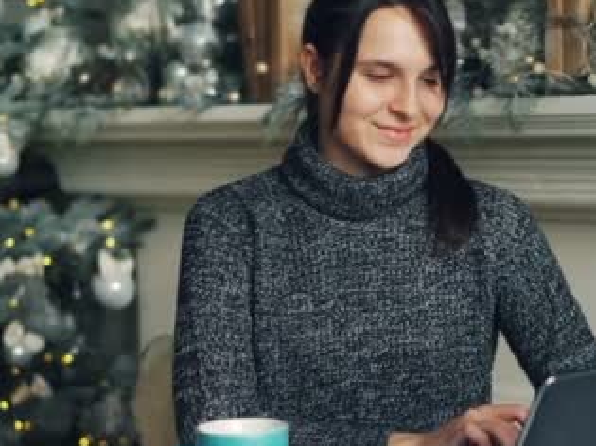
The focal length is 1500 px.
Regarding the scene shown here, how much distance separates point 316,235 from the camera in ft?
5.56

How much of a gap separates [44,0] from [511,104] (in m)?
1.19

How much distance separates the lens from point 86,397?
2.91m

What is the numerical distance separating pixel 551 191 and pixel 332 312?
2.21 feet

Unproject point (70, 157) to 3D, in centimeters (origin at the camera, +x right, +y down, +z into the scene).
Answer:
(-47, -13, 314)

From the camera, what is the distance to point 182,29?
2.79m

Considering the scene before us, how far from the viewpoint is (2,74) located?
2.95 m

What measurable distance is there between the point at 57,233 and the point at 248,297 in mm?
1261

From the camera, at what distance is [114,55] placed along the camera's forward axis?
296 cm

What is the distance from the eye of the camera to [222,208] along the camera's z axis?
1667 mm

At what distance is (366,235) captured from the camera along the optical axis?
1697 mm

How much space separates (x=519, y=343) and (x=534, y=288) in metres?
0.07

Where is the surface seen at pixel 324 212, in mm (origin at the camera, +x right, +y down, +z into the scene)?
(30, -12, 1704)

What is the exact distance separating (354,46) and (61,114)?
4.63 feet

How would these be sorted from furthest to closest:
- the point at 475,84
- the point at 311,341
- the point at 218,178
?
the point at 218,178 > the point at 475,84 > the point at 311,341

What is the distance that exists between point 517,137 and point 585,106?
16cm

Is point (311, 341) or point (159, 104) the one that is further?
point (159, 104)

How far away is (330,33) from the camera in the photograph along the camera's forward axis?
1.67 metres

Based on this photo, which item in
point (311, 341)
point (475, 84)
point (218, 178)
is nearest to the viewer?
point (311, 341)

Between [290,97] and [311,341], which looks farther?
[290,97]

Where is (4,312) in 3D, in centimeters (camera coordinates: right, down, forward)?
(-51, 16, 267)

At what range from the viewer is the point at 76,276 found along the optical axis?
297 cm

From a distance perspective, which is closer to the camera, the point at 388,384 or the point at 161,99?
the point at 388,384
